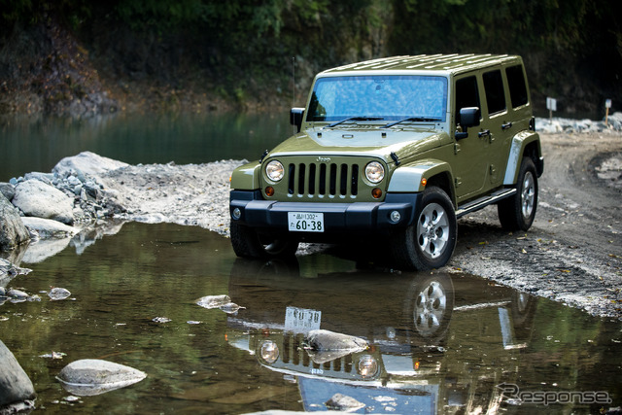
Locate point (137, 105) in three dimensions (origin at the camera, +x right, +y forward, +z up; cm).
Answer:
(-646, 6260, 380)

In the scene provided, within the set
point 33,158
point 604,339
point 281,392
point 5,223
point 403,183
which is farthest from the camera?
point 33,158

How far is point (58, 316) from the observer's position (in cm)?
1295

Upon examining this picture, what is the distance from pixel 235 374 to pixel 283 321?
8.07ft

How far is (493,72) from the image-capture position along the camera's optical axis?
19.2m

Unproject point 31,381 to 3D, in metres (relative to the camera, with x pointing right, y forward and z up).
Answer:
(-1.67, 10.04, -1.04)

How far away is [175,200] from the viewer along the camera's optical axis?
24.4m

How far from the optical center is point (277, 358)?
11.1 meters

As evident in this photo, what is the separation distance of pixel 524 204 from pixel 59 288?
7388mm

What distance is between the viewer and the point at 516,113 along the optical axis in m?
20.1

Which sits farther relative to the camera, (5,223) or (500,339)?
(5,223)

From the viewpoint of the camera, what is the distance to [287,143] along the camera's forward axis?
17.0m

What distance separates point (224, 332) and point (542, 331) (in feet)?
7.68

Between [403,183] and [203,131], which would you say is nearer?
[403,183]

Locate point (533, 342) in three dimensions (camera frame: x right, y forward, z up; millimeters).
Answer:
(1570, 11891, -955)

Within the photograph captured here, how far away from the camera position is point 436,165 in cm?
1616

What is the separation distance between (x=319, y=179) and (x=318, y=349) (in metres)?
4.52

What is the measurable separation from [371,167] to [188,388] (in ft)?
19.6

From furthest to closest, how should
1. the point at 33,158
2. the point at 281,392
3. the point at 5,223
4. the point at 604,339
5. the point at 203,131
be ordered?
1. the point at 203,131
2. the point at 33,158
3. the point at 5,223
4. the point at 604,339
5. the point at 281,392

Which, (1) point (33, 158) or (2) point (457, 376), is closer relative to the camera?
(2) point (457, 376)

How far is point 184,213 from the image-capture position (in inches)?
902

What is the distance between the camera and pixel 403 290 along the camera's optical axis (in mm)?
14944

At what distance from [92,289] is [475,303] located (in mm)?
3359
